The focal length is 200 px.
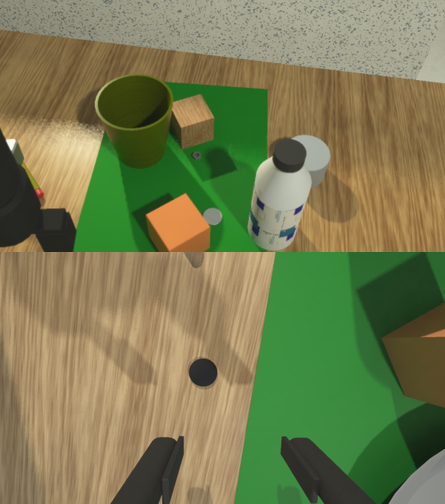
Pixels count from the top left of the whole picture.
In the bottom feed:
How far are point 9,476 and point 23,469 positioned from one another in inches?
0.47

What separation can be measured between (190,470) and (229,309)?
0.12m

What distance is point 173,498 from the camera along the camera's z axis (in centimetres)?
15.7

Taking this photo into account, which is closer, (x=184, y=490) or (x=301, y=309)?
(x=301, y=309)

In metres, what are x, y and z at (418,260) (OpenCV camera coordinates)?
(0.130, -0.078, 0.133)

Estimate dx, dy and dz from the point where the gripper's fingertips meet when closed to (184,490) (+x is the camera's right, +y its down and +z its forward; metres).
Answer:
(-0.035, 0.053, 0.052)

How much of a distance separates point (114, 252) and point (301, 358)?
140 mm

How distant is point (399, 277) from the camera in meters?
0.13

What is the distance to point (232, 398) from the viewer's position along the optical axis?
145mm

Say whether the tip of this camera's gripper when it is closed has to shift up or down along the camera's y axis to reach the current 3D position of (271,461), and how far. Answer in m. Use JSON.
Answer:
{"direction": "down", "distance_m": 0.029}

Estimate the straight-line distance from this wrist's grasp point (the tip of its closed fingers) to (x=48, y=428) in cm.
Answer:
13.4

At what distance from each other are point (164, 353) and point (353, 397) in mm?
140

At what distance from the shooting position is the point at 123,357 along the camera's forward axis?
13.6 cm

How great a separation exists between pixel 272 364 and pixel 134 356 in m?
0.10

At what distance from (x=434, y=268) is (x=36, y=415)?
289 millimetres

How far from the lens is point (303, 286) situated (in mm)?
133

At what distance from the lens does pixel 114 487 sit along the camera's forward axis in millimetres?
153

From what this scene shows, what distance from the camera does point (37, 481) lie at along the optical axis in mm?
149

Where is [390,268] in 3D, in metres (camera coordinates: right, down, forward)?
(0.111, -0.072, 0.133)

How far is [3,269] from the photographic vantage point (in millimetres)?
124

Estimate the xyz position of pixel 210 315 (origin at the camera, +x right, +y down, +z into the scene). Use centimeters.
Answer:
(-0.8, -4.2, 13.4)

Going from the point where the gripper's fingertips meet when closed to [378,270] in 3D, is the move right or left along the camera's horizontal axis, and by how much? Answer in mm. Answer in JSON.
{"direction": "right", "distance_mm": 98}

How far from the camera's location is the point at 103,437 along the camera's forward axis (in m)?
0.15
